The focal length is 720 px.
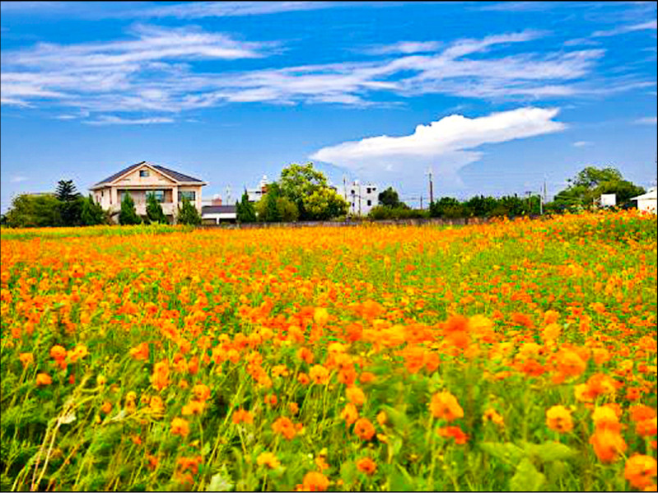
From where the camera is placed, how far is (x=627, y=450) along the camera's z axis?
2188mm

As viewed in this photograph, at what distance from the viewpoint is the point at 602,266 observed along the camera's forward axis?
659 centimetres

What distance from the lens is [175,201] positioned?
3845mm

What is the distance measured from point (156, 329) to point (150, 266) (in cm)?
264

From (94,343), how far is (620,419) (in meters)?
2.14

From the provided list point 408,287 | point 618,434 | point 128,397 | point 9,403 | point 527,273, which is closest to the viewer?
point 618,434

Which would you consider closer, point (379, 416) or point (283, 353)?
point (379, 416)

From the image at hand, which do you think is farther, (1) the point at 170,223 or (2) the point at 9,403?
(1) the point at 170,223

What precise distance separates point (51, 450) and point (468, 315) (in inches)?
118

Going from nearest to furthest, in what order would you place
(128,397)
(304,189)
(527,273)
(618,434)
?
(618,434) → (128,397) → (304,189) → (527,273)

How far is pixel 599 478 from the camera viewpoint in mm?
2116

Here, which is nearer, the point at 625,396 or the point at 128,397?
the point at 128,397

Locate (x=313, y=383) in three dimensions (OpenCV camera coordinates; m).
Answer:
(-0.06, 0.49, 2.57)

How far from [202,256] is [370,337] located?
15.7ft

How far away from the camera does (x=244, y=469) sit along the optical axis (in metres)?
2.23

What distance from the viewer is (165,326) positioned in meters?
2.81

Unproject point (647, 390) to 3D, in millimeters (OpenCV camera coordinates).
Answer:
(1217, 550, 2733)

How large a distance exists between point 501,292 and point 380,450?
3278mm

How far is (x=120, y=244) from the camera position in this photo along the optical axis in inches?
268

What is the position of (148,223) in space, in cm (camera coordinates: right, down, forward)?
(-103, -13, 409)

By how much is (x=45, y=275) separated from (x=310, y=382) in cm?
299

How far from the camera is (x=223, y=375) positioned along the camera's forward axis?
264 centimetres

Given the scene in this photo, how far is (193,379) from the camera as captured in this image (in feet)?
8.84
